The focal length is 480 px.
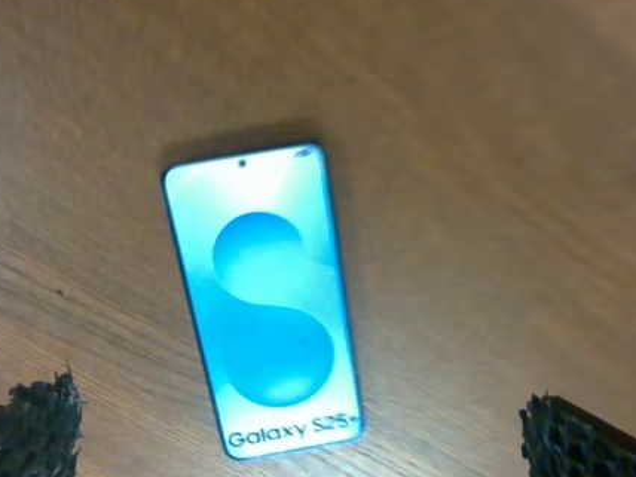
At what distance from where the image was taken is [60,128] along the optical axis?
218mm

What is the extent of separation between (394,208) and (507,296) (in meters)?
0.082

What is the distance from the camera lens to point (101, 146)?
22.2cm

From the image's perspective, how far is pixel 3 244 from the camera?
22.5 centimetres

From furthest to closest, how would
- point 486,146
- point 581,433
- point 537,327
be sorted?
1. point 537,327
2. point 486,146
3. point 581,433

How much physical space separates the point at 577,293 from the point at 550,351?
0.120 ft

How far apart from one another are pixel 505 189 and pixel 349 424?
14.8 centimetres

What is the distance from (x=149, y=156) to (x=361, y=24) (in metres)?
0.117

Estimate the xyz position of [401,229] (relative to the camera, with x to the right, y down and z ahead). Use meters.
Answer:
(0.043, -0.004, 0.249)

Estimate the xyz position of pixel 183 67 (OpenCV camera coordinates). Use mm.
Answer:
(-61, -78, 220)

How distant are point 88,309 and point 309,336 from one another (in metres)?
0.111

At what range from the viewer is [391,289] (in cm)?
25.5

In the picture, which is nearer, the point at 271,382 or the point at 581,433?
the point at 581,433

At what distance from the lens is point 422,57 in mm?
233

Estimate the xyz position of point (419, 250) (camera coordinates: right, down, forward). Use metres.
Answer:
(0.053, 0.006, 0.253)

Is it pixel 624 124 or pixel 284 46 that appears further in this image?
pixel 624 124

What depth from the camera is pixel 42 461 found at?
89mm

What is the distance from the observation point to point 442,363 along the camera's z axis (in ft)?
0.880

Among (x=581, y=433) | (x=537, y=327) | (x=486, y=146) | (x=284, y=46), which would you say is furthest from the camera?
(x=537, y=327)

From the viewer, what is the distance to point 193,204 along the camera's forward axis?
0.723 ft

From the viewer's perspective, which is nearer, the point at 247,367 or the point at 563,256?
the point at 247,367

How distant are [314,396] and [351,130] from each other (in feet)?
0.445

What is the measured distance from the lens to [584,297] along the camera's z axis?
271 mm
